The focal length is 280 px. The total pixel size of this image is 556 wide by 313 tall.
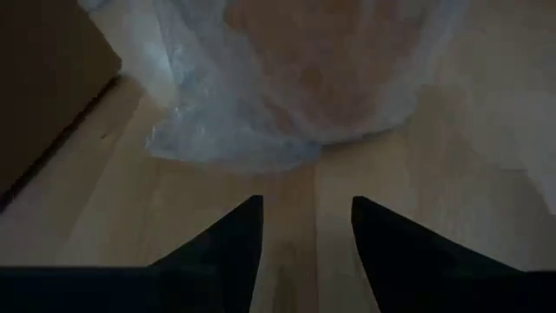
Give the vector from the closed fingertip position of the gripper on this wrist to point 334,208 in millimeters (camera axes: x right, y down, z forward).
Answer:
(14, 3, 18)

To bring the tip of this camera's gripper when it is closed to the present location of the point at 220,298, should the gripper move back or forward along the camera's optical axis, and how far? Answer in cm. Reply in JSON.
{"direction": "back", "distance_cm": 5.2}

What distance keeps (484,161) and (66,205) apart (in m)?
0.222

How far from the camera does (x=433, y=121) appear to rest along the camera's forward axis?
14.5cm

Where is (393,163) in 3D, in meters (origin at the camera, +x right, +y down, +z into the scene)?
(0.054, 0.002, 0.133)

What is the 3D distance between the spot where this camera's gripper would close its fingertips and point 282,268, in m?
0.028

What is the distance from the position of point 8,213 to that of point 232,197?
0.146 metres

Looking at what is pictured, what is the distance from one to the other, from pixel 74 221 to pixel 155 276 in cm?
15.8

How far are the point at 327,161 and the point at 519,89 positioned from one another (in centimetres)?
11.2

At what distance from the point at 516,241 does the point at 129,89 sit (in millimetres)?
262

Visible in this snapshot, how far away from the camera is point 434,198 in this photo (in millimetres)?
119

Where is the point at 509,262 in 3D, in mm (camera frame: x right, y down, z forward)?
(84, 37, 102)

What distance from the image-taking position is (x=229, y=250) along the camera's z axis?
0.065 meters

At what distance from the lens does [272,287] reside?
0.365 ft

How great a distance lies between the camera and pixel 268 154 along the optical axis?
0.512 feet

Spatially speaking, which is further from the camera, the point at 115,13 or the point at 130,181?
the point at 115,13

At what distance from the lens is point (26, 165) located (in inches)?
6.99

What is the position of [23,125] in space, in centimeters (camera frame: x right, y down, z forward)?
(-15.9, -2.1, 17.2)

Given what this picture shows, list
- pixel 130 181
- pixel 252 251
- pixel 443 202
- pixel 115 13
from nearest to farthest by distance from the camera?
pixel 252 251 → pixel 443 202 → pixel 130 181 → pixel 115 13

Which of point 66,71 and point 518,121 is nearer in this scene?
point 518,121

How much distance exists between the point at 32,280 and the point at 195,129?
14.5 centimetres

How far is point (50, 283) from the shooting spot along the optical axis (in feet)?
0.113

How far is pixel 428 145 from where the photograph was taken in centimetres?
13.5

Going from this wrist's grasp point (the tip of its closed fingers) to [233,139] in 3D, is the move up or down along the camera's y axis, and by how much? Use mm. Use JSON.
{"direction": "up", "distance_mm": 31}

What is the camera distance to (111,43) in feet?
0.965

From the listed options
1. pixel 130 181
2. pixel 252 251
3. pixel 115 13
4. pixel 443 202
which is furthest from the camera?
pixel 115 13
